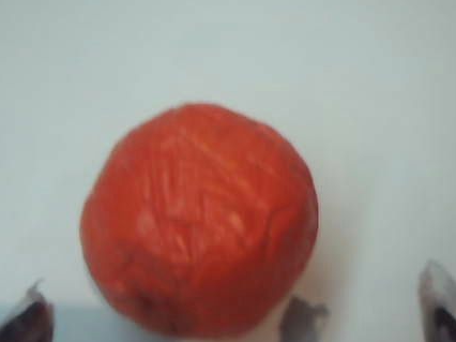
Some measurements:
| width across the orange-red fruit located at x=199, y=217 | 0.06 meters |
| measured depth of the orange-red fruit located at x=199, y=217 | 0.13 meters |
